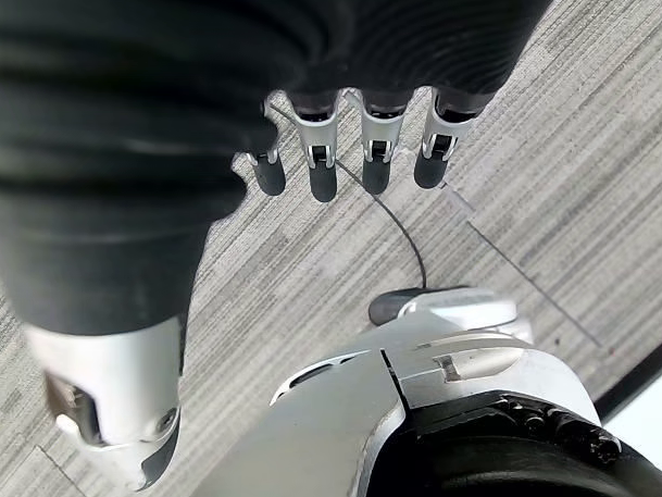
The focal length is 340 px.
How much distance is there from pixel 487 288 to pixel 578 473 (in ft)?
1.719

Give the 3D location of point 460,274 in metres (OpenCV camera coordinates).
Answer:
(0.215, 0.044, 0.586)

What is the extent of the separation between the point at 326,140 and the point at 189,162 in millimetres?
123

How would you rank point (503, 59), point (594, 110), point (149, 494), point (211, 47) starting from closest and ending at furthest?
point (211, 47), point (503, 59), point (594, 110), point (149, 494)

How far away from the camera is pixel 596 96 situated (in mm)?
571

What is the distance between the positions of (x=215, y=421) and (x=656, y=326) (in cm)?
77.6

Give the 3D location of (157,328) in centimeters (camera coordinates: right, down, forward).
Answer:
(-3.2, 1.5, 6.1)

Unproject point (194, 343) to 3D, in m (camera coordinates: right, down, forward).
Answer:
(-0.261, 0.180, 0.633)

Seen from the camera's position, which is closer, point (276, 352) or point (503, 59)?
point (503, 59)

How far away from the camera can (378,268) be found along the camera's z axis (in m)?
0.593

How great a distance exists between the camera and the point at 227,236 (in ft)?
2.033

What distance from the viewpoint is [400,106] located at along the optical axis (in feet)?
0.457

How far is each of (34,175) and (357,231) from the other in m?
0.560

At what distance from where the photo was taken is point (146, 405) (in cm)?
7.0

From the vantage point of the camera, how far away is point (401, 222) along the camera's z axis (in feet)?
1.933

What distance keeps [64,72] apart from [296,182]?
582 millimetres

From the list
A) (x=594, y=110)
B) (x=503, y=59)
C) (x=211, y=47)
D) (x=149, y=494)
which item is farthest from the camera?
(x=149, y=494)

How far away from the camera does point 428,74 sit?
0.073m

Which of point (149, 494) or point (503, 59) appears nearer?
point (503, 59)

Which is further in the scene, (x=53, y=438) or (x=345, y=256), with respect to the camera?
(x=53, y=438)

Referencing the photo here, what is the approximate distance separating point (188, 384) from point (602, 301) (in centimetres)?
73.7

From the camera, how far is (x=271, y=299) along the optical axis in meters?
0.612

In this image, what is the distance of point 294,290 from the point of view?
1.994 ft
